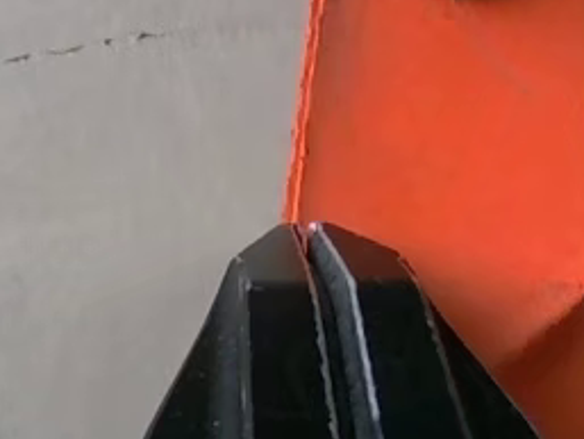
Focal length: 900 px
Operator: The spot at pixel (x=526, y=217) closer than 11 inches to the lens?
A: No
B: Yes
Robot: B
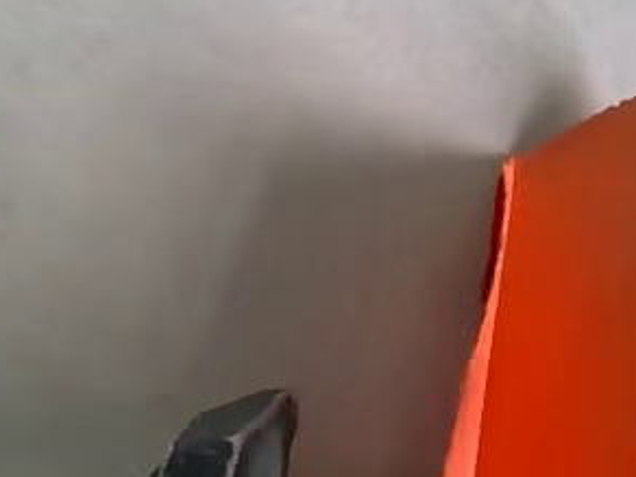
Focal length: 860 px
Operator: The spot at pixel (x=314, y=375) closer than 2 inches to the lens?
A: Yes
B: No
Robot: B
